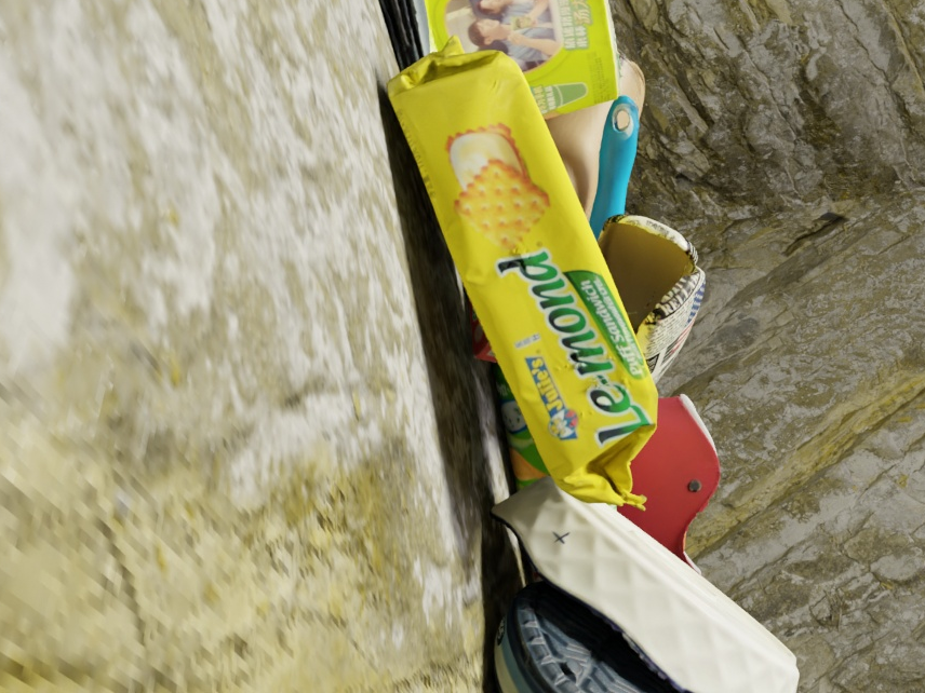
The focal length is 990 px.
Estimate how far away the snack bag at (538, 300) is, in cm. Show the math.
Edge pixels: (442, 48), (637, 506)
Real span ≈ 26.5 cm
Apparent span = √((637 - 442)² + (506 - 48)²) = 498 px
Depth = focal length × real span / apparent span = 990 × 26.5 / 498 = 52.7 cm
